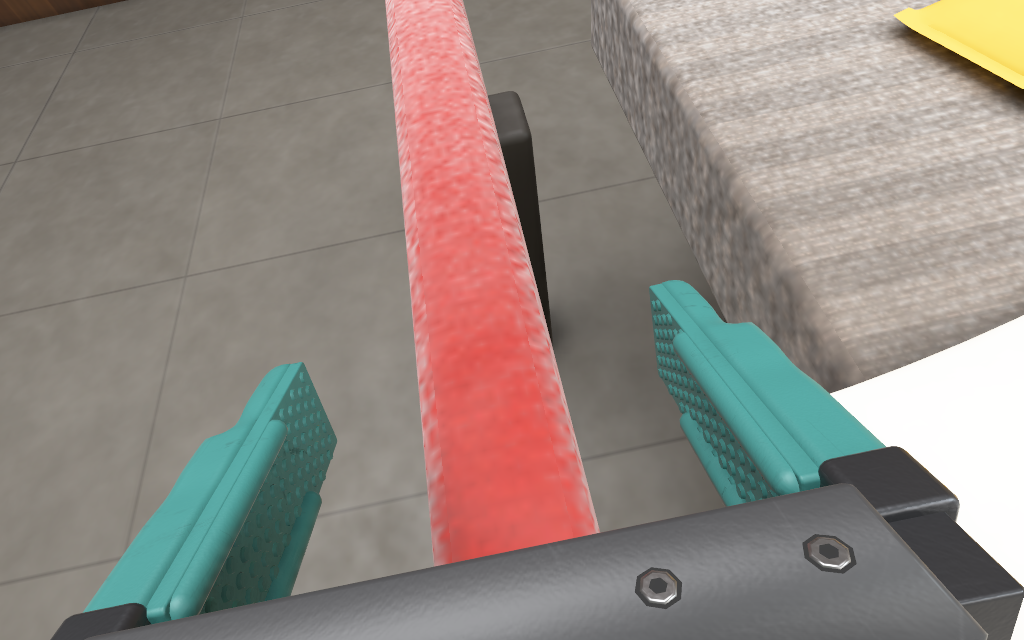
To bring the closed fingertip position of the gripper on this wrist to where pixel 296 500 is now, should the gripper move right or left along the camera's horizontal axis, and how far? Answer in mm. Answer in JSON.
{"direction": "left", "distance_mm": 43}

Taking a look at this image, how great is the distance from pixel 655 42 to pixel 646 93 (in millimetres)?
38

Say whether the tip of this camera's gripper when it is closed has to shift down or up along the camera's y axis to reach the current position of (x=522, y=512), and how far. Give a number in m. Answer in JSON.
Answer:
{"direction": "down", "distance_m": 0.051}

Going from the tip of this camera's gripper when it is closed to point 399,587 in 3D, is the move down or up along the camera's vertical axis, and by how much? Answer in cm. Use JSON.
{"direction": "down", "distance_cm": 1.8}

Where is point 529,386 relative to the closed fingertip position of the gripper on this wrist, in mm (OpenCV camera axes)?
(14, 12, 55)

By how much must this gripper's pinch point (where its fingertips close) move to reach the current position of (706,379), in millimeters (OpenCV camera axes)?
(45, -2, -48)

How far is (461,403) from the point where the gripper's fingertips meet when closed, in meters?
0.057

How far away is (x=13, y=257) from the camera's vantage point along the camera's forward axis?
3.660 feet

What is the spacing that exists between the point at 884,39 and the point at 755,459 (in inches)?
16.36

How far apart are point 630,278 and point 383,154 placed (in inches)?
23.86

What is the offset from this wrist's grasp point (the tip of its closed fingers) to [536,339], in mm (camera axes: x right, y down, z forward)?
(17, -5, 71)

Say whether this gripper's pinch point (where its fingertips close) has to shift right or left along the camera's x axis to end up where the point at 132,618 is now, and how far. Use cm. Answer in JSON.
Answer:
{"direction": "left", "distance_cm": 4.8}

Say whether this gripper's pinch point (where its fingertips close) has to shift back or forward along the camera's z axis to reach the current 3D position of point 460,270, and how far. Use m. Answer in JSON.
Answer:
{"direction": "forward", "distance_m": 0.089}

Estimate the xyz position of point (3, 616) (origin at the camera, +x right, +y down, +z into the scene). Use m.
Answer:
(-0.668, 0.389, 0.717)

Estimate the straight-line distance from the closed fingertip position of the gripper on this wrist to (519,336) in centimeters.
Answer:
6.9

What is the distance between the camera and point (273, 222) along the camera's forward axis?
108.3 cm

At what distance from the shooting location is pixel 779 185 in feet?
1.011

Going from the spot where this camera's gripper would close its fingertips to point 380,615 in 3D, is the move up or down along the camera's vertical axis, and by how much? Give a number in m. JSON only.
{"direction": "down", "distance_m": 0.020}

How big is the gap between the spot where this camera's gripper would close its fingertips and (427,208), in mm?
137

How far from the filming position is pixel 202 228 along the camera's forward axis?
109.8 cm
